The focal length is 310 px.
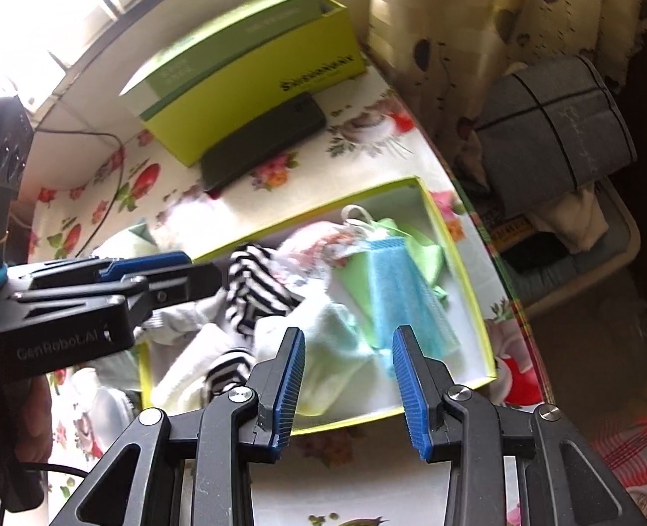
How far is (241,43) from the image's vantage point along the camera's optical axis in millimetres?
259

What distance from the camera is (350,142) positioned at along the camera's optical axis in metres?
0.293

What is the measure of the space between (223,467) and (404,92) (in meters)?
0.409

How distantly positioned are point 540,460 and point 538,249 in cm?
52.6

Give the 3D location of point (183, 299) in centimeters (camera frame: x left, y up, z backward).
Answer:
(6.9, -1.8, -13.9)

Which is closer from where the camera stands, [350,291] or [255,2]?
[350,291]

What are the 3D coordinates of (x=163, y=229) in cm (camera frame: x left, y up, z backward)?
(20.3, 4.1, -34.9)

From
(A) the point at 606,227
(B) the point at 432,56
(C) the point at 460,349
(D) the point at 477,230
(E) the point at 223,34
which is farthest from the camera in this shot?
(A) the point at 606,227

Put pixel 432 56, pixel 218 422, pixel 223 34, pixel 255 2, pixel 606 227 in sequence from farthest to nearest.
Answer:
pixel 606 227 > pixel 432 56 > pixel 255 2 > pixel 223 34 > pixel 218 422

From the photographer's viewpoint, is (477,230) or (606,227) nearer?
(477,230)

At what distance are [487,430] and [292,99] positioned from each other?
0.378m

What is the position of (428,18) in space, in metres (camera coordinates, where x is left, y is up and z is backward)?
(-0.114, 0.279, -0.252)

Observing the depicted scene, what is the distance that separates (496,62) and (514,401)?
1.157 feet

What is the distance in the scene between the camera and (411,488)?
164 mm

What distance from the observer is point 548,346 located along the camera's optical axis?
2.028 feet

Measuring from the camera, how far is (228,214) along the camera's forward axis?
12.32 inches

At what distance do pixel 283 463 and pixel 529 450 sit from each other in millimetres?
197

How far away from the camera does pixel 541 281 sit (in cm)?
44.3

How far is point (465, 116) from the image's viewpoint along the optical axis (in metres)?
0.336

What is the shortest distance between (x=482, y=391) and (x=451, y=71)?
1.234 ft

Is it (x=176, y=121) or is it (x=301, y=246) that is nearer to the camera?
(x=301, y=246)

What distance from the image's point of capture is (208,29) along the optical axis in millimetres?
261

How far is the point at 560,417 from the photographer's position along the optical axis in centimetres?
5.7
